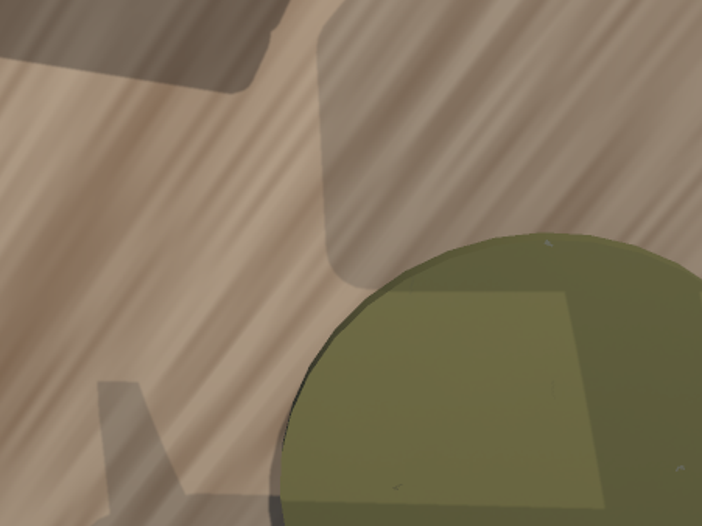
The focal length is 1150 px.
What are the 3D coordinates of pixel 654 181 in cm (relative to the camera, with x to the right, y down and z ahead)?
(5.0, -1.3, 18.7)

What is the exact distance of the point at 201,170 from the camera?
187mm

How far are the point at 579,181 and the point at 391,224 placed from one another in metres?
0.032

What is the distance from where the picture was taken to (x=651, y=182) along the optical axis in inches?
7.37

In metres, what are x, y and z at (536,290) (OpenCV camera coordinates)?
(0.031, 0.004, 0.189)

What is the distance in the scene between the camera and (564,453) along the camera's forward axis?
0.653 ft

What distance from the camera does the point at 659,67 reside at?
0.181 m

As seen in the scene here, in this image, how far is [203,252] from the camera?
7.53 inches

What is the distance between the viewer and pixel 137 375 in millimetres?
198

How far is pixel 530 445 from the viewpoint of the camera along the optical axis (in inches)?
7.81

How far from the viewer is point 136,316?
0.195 meters
